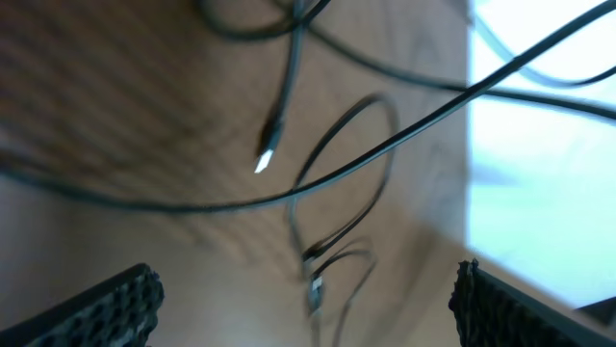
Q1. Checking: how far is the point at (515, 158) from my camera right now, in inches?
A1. 20.4 inches

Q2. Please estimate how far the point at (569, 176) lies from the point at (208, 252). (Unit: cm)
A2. 53.8 centimetres

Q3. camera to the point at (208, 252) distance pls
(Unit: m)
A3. 0.219 metres

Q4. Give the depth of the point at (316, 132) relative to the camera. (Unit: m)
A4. 0.247 metres

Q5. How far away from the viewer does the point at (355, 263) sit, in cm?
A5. 43.7 centimetres

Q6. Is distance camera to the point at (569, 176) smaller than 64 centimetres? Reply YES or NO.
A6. YES

